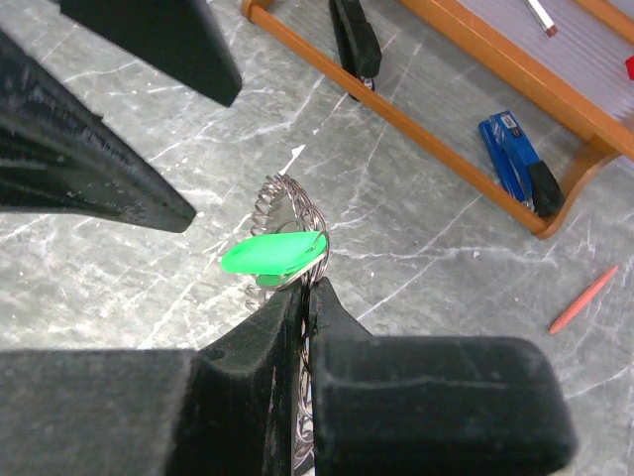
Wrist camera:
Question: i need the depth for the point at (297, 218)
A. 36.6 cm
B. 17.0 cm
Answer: B.

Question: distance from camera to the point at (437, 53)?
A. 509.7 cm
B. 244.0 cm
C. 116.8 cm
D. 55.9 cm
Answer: D.

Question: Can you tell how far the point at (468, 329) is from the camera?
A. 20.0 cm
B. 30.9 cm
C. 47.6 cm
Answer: C.

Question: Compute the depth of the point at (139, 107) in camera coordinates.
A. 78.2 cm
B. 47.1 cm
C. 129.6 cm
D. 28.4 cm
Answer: B.

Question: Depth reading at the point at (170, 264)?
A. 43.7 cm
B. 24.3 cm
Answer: A.

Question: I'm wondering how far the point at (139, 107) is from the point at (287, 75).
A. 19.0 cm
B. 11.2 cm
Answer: A.

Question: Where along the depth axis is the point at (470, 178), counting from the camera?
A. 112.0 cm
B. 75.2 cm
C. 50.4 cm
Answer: C.

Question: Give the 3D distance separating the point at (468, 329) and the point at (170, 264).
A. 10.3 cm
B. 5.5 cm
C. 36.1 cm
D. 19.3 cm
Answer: C.

